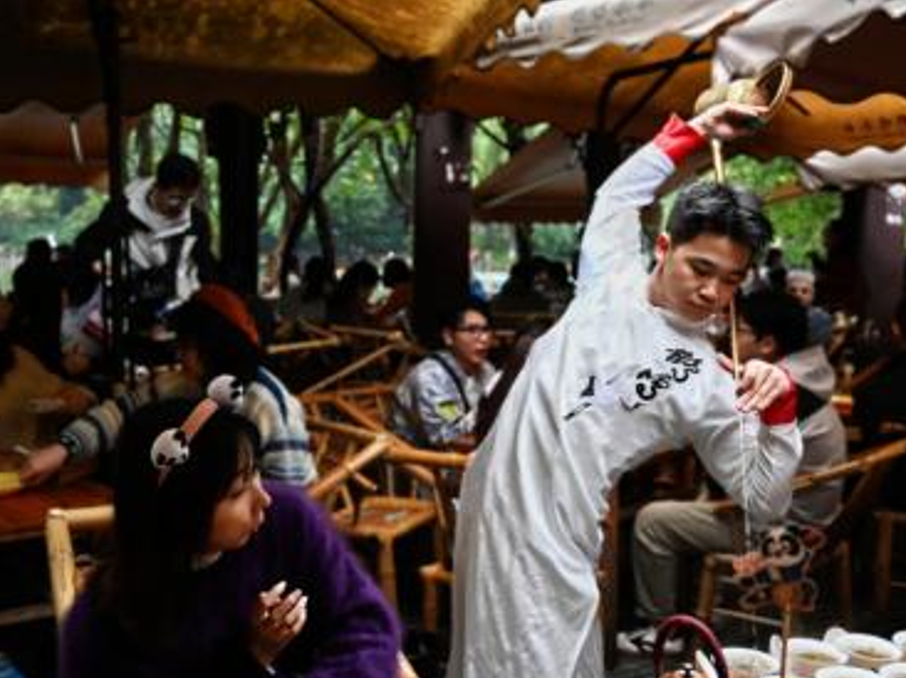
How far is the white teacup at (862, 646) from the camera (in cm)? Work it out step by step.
Endpoints: (822, 640), (902, 656)
Physical size ≈ 19.2 cm
Size in the image = √((902 - 822)² + (656 - 640)²) = 82 px
Focal length ≈ 1130 px
Distance from the camera = focal length · physical size / size in the image = 1130 · 19.2 / 82 = 264.6 cm
